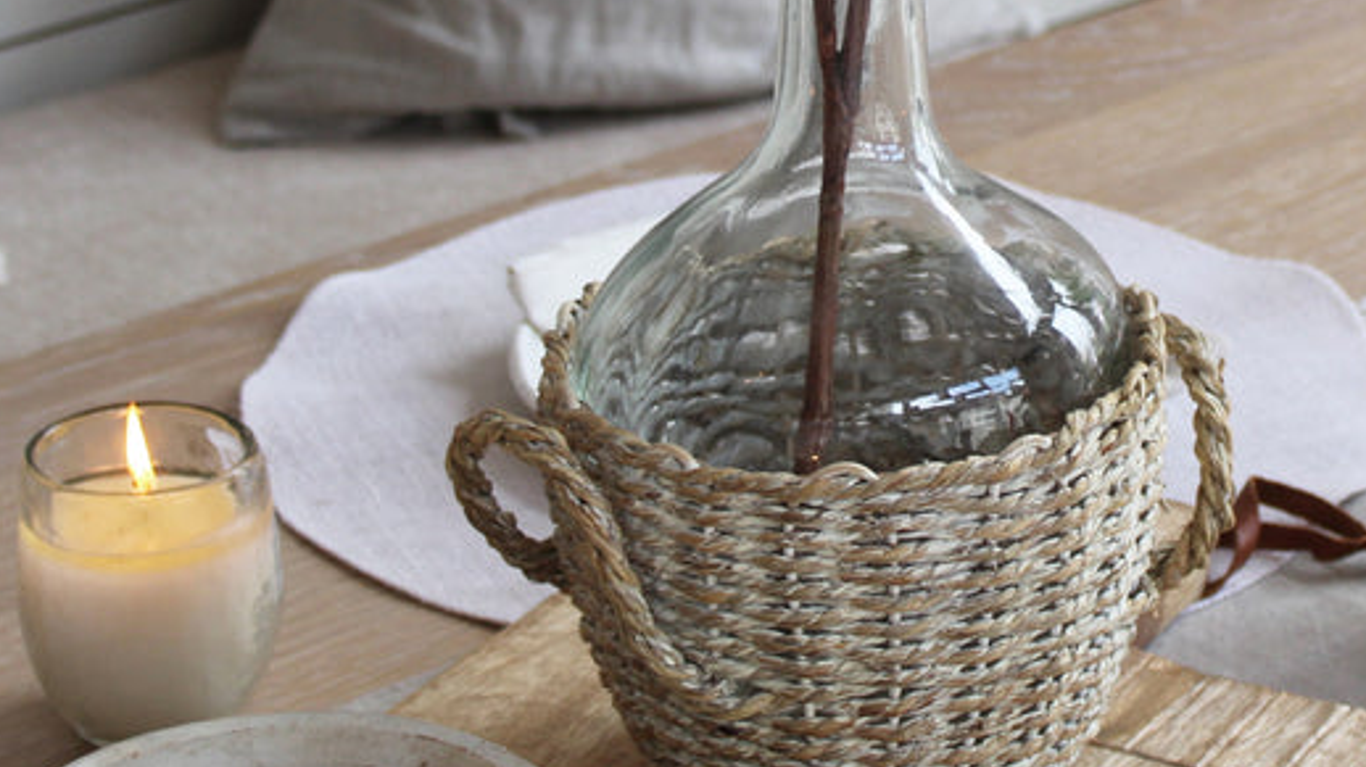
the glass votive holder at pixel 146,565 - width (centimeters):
7.9
